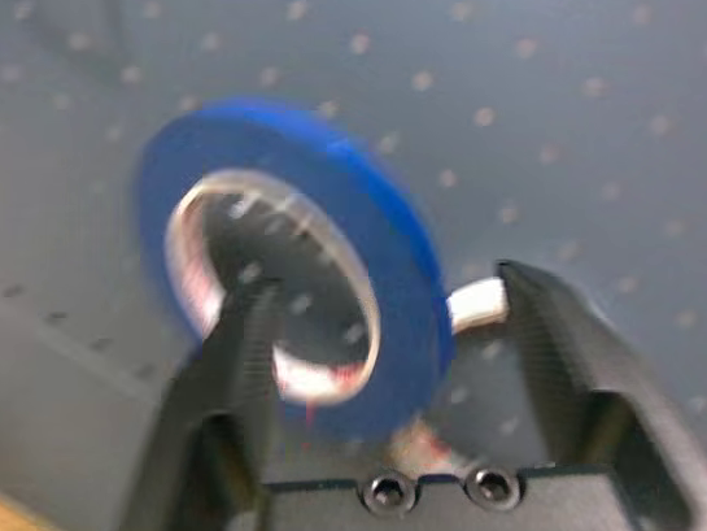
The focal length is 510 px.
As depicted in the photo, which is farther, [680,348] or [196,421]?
[680,348]

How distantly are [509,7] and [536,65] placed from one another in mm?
22

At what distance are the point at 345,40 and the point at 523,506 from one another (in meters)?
0.17

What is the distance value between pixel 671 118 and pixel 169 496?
176mm

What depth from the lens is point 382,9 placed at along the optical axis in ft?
0.58

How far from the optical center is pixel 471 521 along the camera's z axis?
65mm

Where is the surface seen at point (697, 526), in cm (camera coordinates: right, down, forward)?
(4.8, 3.6, 7.0)

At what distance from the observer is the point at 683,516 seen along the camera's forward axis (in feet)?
0.24

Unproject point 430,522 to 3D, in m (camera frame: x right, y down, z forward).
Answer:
(0.010, 0.033, 0.065)

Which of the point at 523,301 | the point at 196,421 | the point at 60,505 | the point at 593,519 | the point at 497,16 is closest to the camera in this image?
the point at 593,519

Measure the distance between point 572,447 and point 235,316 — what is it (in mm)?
75

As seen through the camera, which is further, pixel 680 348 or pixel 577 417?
pixel 680 348

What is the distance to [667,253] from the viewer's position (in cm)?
17.5

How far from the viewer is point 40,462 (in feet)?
1.00

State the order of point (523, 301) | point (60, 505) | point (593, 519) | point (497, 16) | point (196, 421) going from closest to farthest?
point (593, 519) → point (196, 421) → point (523, 301) → point (497, 16) → point (60, 505)

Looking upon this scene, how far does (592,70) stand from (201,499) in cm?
16.9

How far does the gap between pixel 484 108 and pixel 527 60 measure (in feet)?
0.07

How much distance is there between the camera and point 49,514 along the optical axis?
0.984ft

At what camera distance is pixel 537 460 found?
203 millimetres

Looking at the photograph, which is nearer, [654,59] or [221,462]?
[221,462]

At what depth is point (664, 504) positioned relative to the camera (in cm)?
7.7

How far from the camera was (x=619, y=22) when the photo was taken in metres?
0.16

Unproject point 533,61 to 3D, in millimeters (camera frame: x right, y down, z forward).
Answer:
(61, -69, 170)
